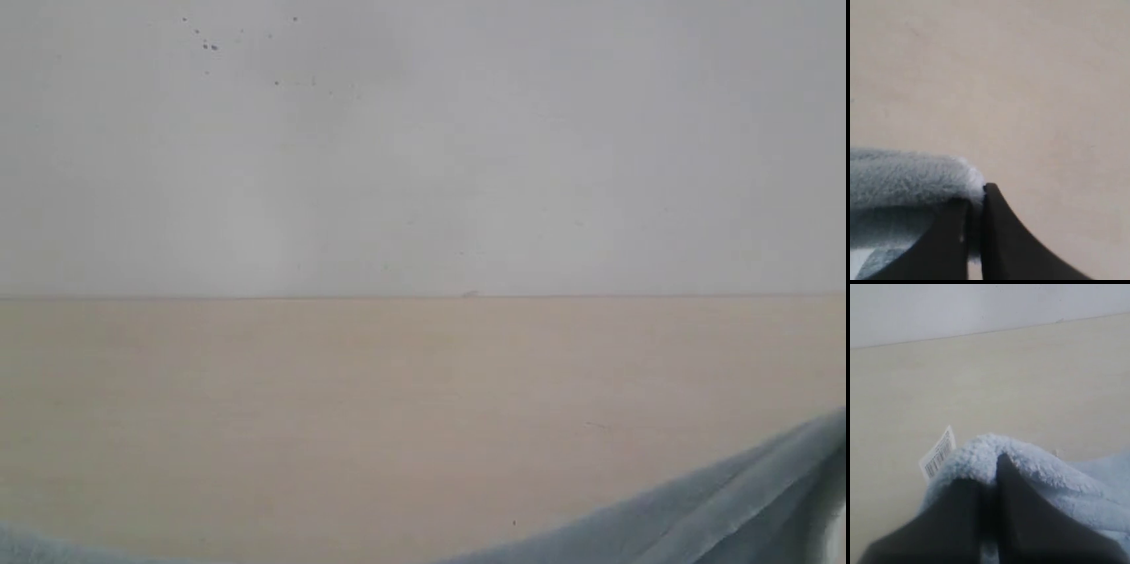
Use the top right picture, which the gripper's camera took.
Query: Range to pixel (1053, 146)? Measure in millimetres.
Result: 381 mm
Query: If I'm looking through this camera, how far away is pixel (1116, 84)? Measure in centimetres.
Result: 44.4 cm
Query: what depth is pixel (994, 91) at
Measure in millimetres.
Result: 372 mm
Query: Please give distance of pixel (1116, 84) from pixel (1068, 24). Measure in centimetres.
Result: 11.6 cm
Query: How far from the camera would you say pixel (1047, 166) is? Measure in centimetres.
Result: 37.0 cm
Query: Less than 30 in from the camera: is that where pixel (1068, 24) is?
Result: yes
